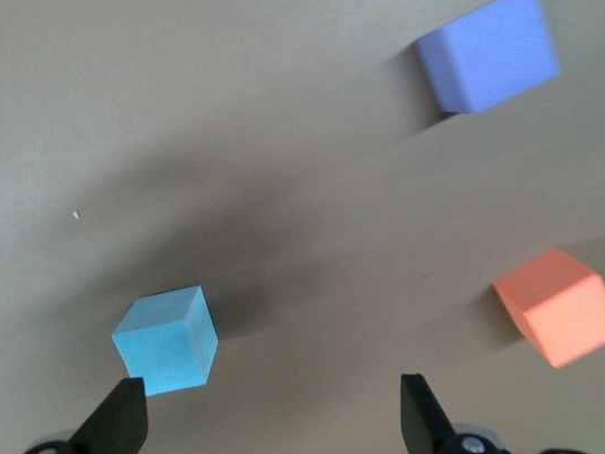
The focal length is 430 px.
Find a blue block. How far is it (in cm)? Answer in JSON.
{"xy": [494, 53], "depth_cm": 27.6}
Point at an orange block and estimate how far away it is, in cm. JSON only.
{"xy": [559, 304], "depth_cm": 33.1}
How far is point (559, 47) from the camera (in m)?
0.332
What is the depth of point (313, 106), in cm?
34.0
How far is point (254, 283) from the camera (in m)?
0.382
